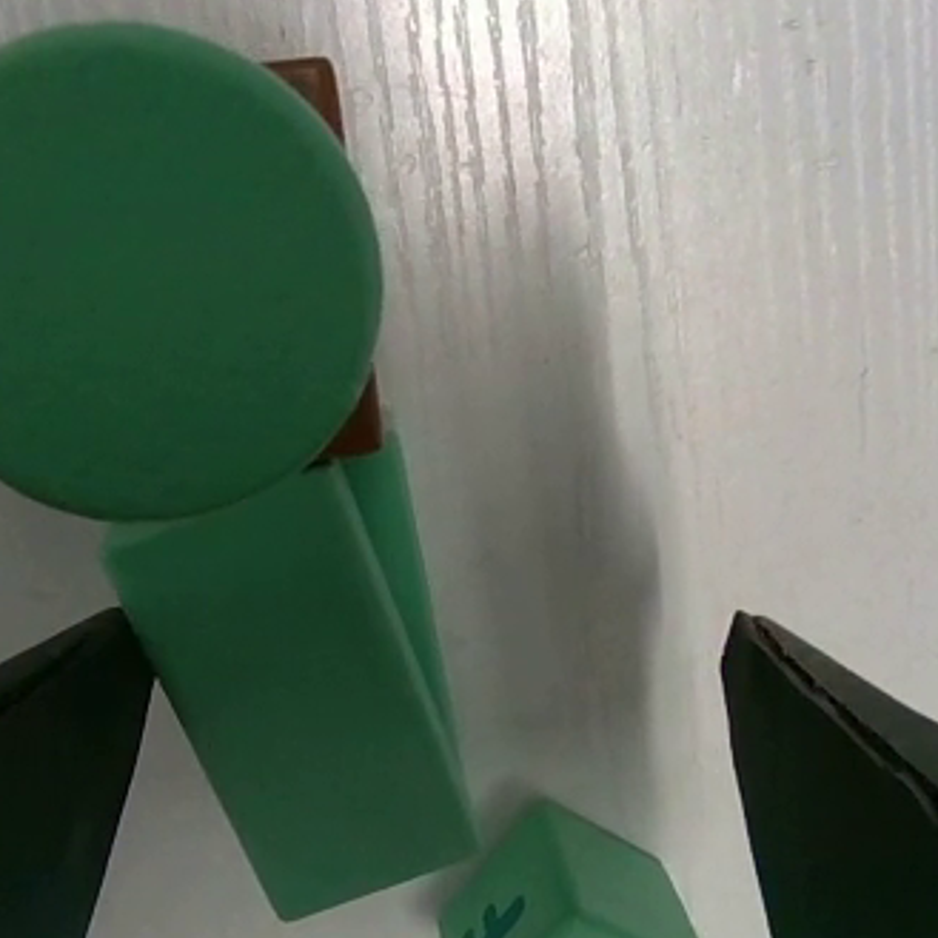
the depth move for the mint-green cylinder to reach the long green block at pixel column 309, row 711, relative to the camera, is farther
In the image, the sideways direction away from the mint-green cylinder for the gripper is right.
The sideways direction that takes the gripper away from the long green block at pixel column 309, row 711 is right.
